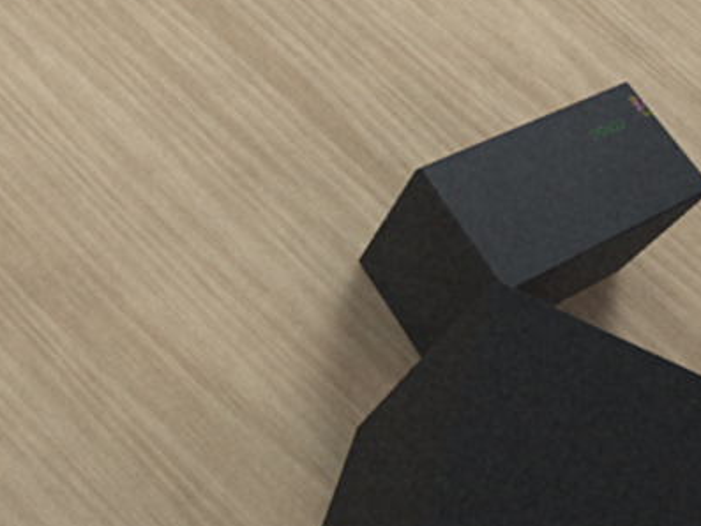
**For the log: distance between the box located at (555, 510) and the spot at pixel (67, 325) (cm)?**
13.4

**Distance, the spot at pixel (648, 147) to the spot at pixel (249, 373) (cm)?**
11.8

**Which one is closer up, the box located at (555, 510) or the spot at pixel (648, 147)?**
box located at (555, 510)

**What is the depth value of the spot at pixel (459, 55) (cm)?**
32.2

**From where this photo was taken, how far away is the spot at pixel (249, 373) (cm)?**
24.9

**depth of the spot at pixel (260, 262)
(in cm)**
26.5

